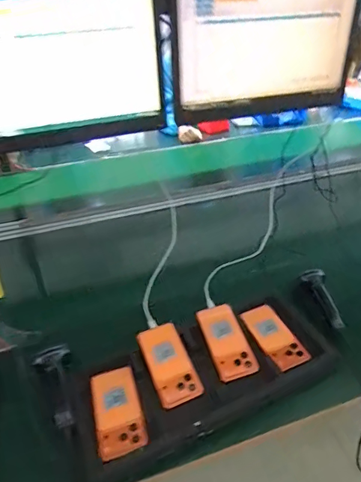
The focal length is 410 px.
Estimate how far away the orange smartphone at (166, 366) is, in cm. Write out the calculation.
Edge pixels: (154, 327), (185, 402)
True size across the line of sight ≈ 15.7 cm
Size in the image = sqrt((185 - 154)^2 + (402 - 327)^2) = 81 px
Distance from the camera = focal length * true size / size in the image = 410 * 15.7 / 81 = 79.5 cm
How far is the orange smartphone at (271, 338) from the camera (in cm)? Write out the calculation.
Edge pixels: (251, 309), (297, 366)
True size across the line of sight ≈ 15.3 cm
Size in the image = sqrt((297 - 251)^2 + (366 - 309)^2) = 73 px
Distance from the camera = focal length * true size / size in the image = 410 * 15.3 / 73 = 85.9 cm
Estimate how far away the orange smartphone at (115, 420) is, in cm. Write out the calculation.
Edge pixels: (110, 371), (124, 456)
True size across the line of sight ≈ 14.9 cm
Size in the image = sqrt((124 - 110)^2 + (456 - 371)^2) = 86 px
Distance from the camera = focal length * true size / size in the image = 410 * 14.9 / 86 = 71.0 cm
